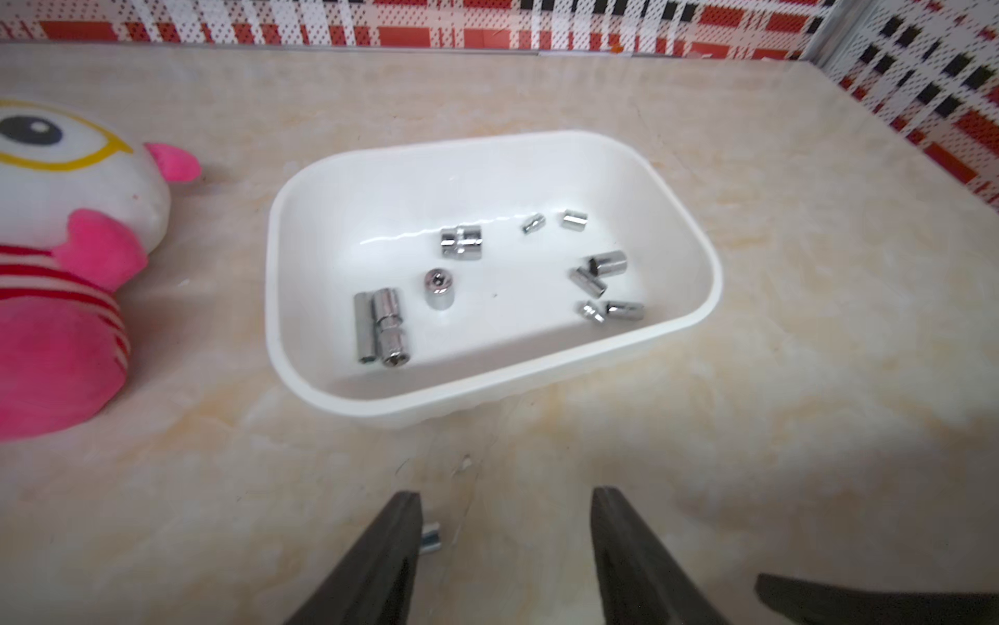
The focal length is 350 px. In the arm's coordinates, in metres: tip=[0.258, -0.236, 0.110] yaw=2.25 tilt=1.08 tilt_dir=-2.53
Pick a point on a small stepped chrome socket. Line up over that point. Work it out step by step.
Small stepped chrome socket: at (629, 311)
Where the gripper would land: (479, 536)
Gap right in the picture: about 0.103 m
Gap up in the picture: about 0.130 m
Picture right, in the arm's axes = (cos(yaw), sin(yaw)) = (cos(2.25), sin(2.25)) = (-0.628, 0.778)
Picture up, in the arm's axes = (-sin(yaw), cos(yaw)) = (-0.778, -0.628)
Move = gap right * picture right + gap up * picture up = 0.103 * (-0.628, 0.778) + 0.130 * (-0.778, -0.628) = (-0.166, -0.002) m
Goal = tip + move = (0.258, -0.236) + (-0.166, -0.002) = (0.092, -0.238) m
Length of the move = sqrt((-0.166)^2 + (-0.002)^2) = 0.166 m
Lined up before moving (within 0.02 m)? 0.166 >= 0.02, so no
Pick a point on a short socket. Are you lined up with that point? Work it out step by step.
Short socket: at (438, 280)
Where the gripper would land: (479, 536)
Gap right in the picture: about -0.033 m
Gap up in the picture: about 0.137 m
Picture right, in the arm's axes = (cos(yaw), sin(yaw)) = (cos(2.25), sin(2.25)) = (-0.628, 0.778)
Picture up, in the arm's axes = (-sin(yaw), cos(yaw)) = (-0.778, -0.628)
Move = gap right * picture right + gap up * picture up = -0.033 * (-0.628, 0.778) + 0.137 * (-0.778, -0.628) = (-0.086, -0.112) m
Goal = tip + move = (0.258, -0.236) + (-0.086, -0.112) = (0.172, -0.348) m
Length of the move = sqrt((-0.086)^2 + (-0.112)^2) = 0.141 m
Lined up (within 0.02 m)? 0.141 >= 0.02, so no
